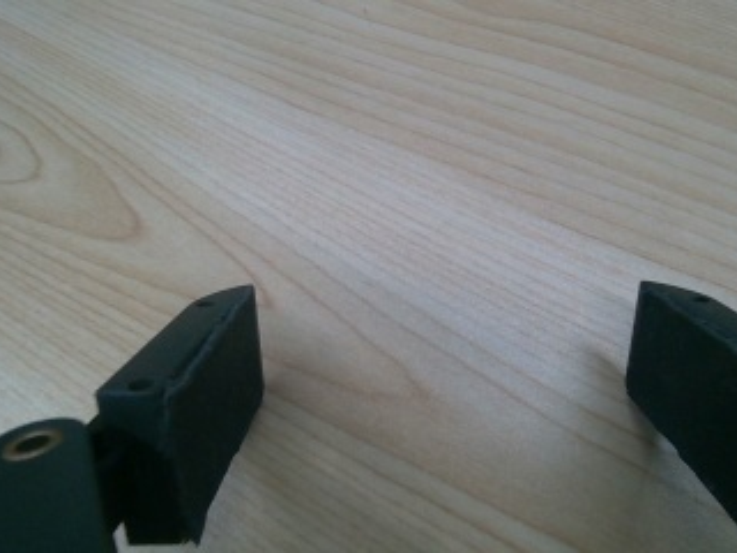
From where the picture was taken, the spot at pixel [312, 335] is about 11 centimetres away.
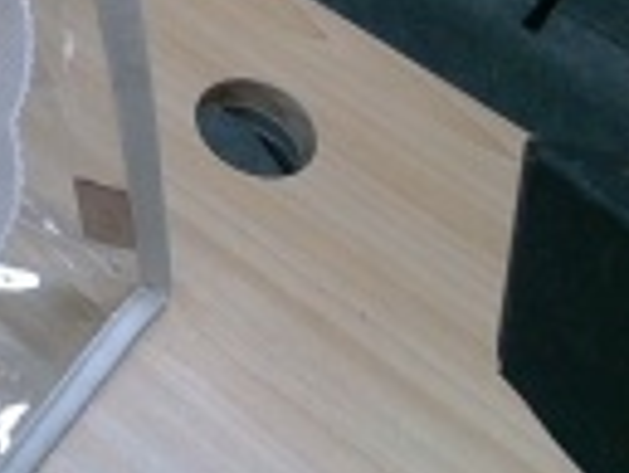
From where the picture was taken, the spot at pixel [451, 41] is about 148 centimetres away.
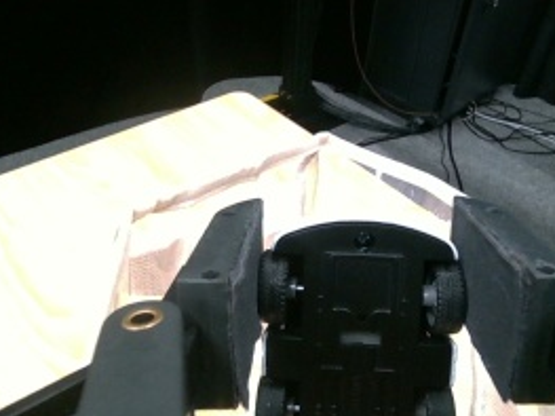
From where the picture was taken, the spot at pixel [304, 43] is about 152 centimetres away.
